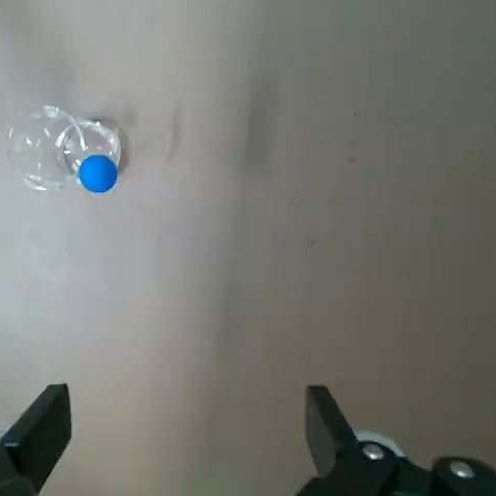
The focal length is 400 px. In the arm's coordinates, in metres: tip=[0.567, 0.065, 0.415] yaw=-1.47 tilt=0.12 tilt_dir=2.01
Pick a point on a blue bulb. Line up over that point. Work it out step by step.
Blue bulb: at (104, 173)
Spot straight below the gripper: (242, 243)
Offset right in the picture: about -0.140 m
Offset up in the picture: about 0.094 m
Picture right, in the arm's axes = (cos(yaw), sin(yaw)) = (cos(-1.47), sin(-1.47)) = (0.101, -0.995)
Picture up, in the arm's axes = (-sin(yaw), cos(yaw)) = (0.995, 0.101)
Move = offset right * picture right + offset up * picture up = -0.140 * (0.101, -0.995) + 0.094 * (0.995, 0.101) = (0.079, 0.149) m
Goal = tip + move = (0.567, 0.065) + (0.079, 0.149) = (0.646, 0.214) m
Distance to move = sqrt(0.079^2 + 0.149^2) = 0.169 m
Lined up already (within 0.02 m)? 0.169 >= 0.02, so no
